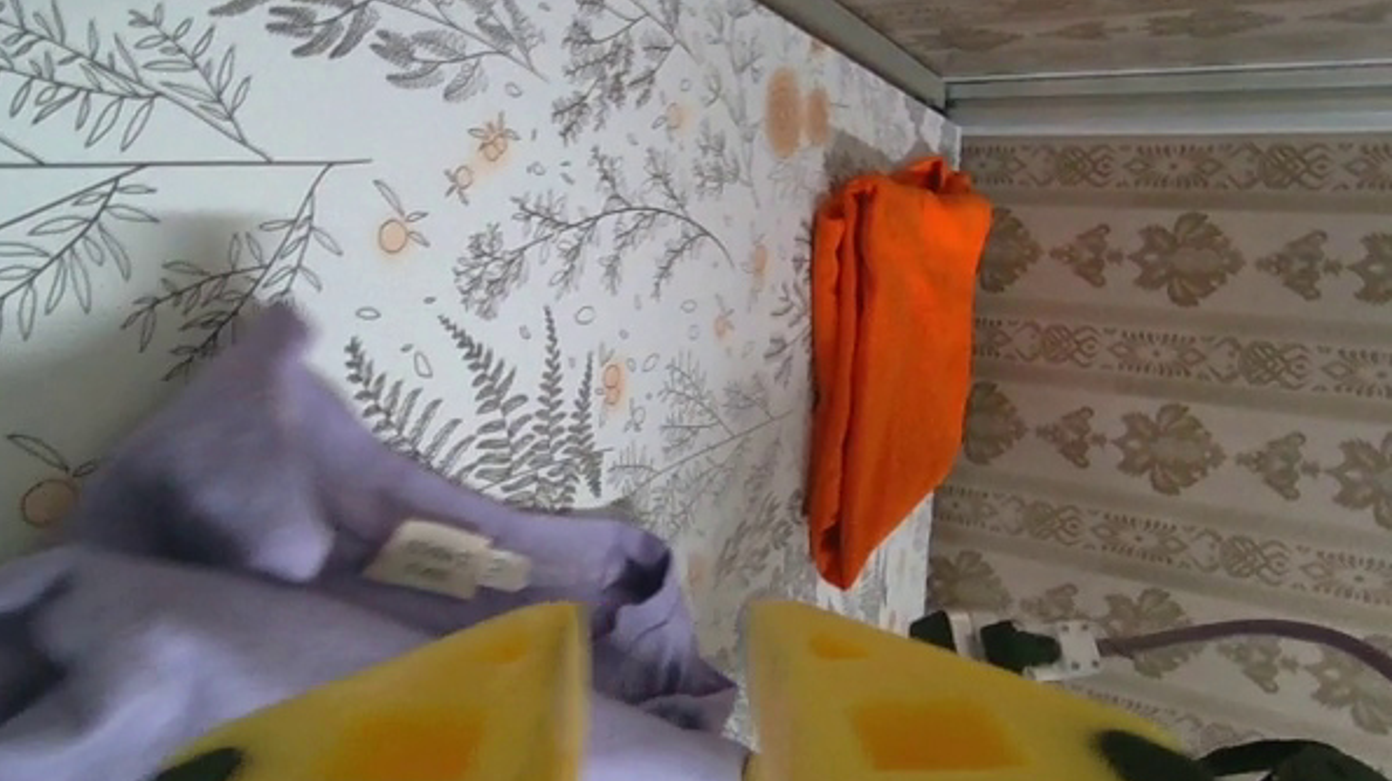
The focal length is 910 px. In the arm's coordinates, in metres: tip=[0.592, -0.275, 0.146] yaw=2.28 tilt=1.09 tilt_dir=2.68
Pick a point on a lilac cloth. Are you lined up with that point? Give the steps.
Lilac cloth: at (204, 597)
Where the gripper would land if lowered vertically: (56, 486)
Gap right in the picture ≈ 0.014 m
Gap up in the picture ≈ -0.022 m
Picture right, in the arm's axes = (cos(yaw), sin(yaw)) = (cos(2.28), sin(2.28)) = (-0.651, 0.759)
Picture up, in the arm's axes = (-sin(yaw), cos(yaw)) = (-0.759, -0.651)
Move = gap right · picture right + gap up · picture up = 0.014 · (-0.651, 0.759) + (-0.022) · (-0.759, -0.651) = (0.008, 0.025) m
New position = tip + move = (0.592, -0.275) + (0.008, 0.025) = (0.600, -0.250) m
Length of the move = √(0.008² + 0.025²) = 0.026 m
Lined up (within 0.02 m)? 0.026 ≥ 0.02, so no
